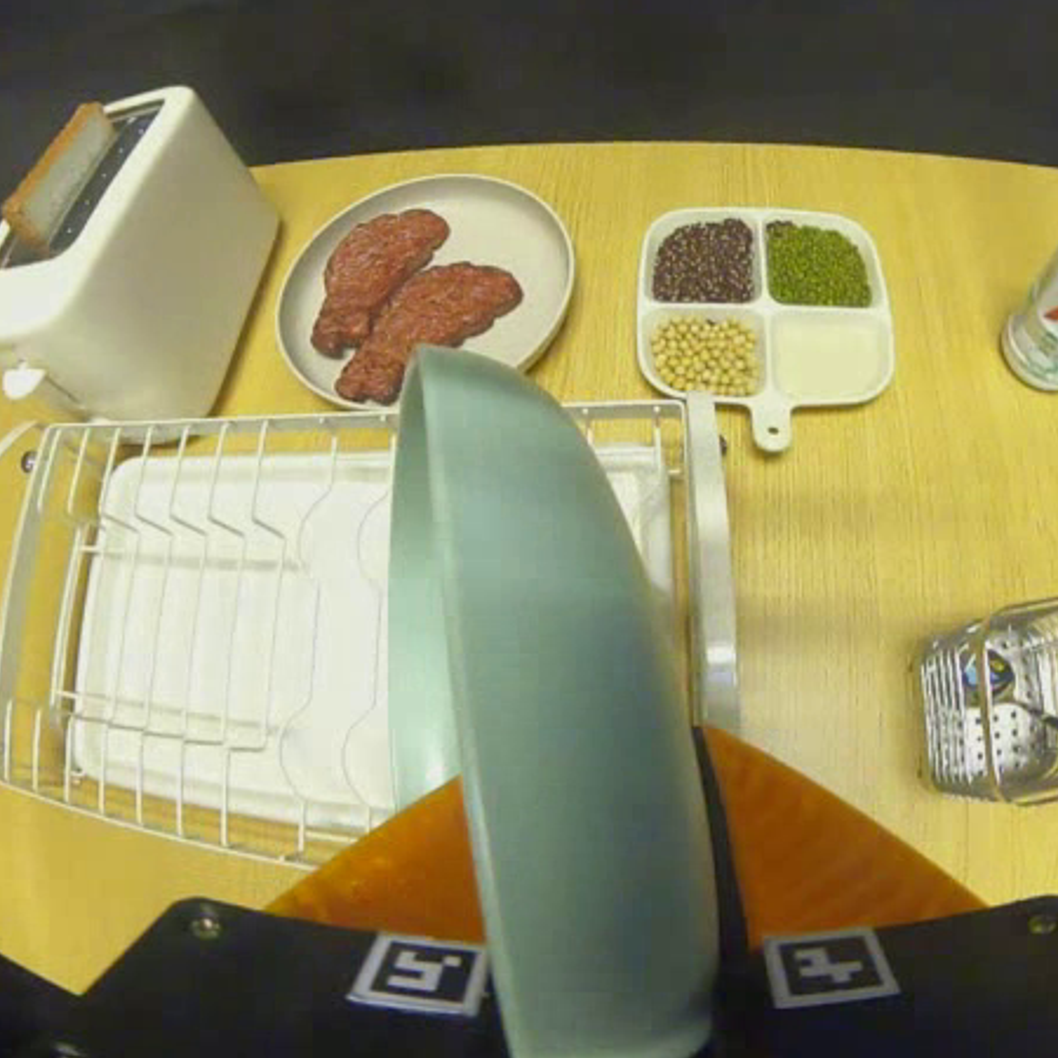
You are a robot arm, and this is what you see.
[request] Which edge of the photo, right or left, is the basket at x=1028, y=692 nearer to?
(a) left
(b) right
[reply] (b) right
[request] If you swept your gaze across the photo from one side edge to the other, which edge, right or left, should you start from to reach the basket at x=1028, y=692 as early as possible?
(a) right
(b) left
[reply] (a) right
